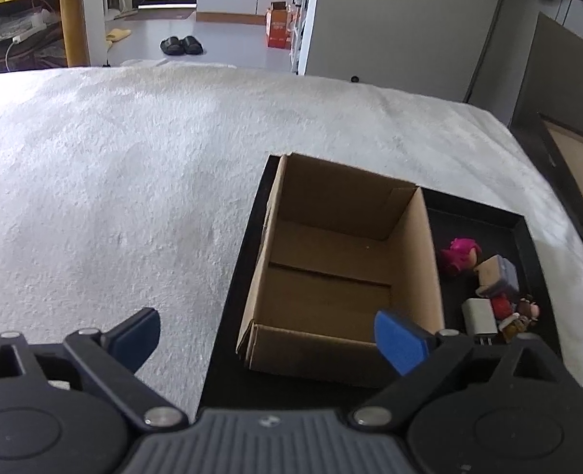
Point (48, 90) is it farther from camera than point (159, 361)? Yes or no?

yes

Is point (101, 430) more remote from the camera than point (464, 224)? Yes or no?

no

How far off is point (323, 146) from whoever took this picture?

~586 millimeters

depth from camera for point (17, 51)

~937 millimeters

